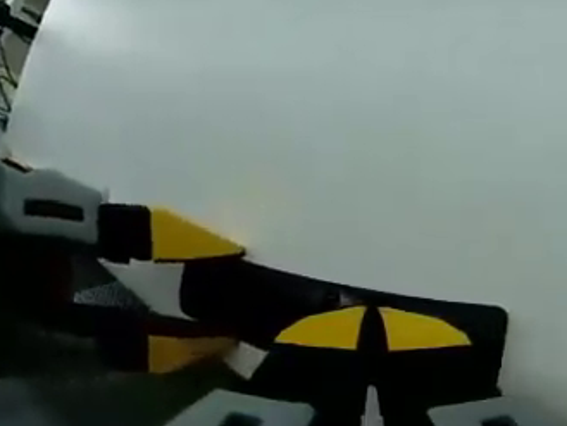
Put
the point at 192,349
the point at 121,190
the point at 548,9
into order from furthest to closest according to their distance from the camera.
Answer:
the point at 121,190 > the point at 192,349 > the point at 548,9

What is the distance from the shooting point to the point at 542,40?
105 millimetres

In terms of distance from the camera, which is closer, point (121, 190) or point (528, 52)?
point (528, 52)

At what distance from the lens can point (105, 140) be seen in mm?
271

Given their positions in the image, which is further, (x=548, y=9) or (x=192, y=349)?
(x=192, y=349)

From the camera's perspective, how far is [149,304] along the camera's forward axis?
220 mm

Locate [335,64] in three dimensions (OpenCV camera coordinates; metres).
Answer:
(0.022, -0.068, 0.157)

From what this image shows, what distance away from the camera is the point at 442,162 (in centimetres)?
12.8

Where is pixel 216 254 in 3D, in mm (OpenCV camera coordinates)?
(-30, 19, 161)

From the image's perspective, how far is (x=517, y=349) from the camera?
109 millimetres

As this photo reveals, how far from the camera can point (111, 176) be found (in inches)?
10.21

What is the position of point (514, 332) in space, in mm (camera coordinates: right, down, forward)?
(81, 48, 110)

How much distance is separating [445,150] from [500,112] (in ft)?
0.088

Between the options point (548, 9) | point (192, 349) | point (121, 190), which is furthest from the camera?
point (121, 190)

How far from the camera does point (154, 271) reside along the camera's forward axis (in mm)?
217

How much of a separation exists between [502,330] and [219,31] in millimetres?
217

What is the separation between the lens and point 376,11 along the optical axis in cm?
14.7

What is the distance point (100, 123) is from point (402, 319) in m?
0.285

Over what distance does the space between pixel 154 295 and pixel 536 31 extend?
0.812ft

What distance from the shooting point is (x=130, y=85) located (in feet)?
0.849

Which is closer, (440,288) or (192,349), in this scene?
(440,288)

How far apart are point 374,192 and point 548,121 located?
0.075 meters

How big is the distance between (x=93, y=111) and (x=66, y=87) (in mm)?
115
